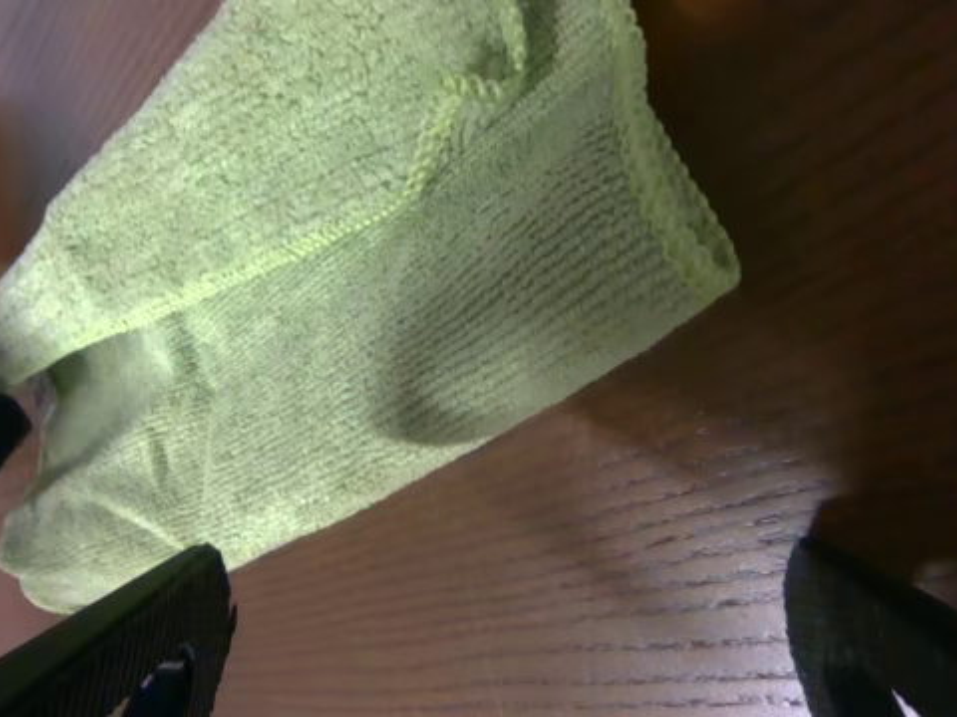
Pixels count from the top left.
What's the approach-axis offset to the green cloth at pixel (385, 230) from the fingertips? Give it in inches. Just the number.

2.3

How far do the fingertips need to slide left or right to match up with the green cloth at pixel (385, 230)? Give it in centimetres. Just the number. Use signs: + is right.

-2.3

